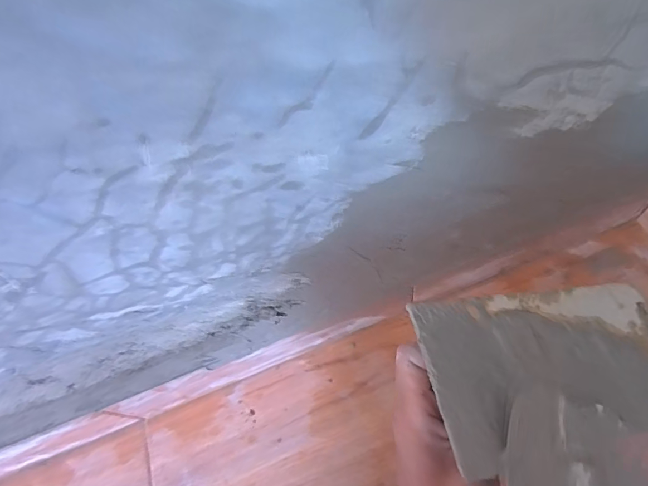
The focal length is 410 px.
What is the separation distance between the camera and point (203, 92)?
19.4 cm

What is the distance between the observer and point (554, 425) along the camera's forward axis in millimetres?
193

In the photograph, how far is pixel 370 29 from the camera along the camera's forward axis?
0.619ft

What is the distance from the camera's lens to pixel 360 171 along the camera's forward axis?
279 mm

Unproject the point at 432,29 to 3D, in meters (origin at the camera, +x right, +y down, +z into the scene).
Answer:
(0.056, -0.108, 0.198)

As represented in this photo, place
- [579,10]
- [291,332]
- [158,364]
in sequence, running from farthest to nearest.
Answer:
[291,332] > [158,364] > [579,10]

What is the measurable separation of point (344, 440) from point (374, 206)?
1.128 ft

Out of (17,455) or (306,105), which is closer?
(306,105)

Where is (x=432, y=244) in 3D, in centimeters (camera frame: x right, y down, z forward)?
(11.5, 0.0, 41.6)

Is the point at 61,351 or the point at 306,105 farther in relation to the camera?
the point at 61,351

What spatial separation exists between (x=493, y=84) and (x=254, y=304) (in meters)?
0.29

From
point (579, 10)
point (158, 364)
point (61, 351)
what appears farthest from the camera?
point (158, 364)

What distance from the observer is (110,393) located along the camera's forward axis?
467 mm

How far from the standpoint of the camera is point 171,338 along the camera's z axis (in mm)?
407

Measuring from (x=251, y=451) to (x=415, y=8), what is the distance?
1.756 ft

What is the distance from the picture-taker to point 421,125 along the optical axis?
261mm

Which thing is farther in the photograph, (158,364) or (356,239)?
(158,364)

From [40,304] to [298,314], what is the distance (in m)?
0.24

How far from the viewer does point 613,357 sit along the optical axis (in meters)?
0.22

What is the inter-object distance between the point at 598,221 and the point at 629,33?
385mm

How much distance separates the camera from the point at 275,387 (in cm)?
56.9

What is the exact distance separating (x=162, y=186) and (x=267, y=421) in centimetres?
41.5

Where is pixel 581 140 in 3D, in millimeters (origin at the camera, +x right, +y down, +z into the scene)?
(233, -93, 342)
